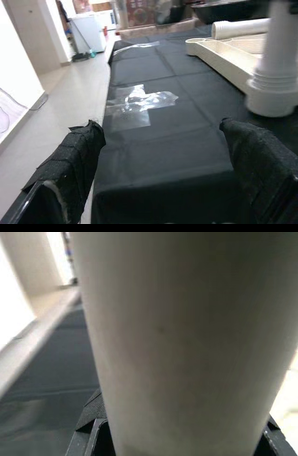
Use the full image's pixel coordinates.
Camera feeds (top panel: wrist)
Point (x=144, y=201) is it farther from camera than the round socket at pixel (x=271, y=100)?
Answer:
no
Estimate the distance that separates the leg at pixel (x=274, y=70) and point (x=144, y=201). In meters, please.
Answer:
roughly 0.201 m
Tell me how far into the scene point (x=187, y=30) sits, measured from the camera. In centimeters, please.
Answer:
roughly 81.9 cm
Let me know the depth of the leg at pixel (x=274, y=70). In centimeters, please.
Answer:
roughly 21.3 cm
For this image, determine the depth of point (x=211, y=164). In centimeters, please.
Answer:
roughly 19.4 cm
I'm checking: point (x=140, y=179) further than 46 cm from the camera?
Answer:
no
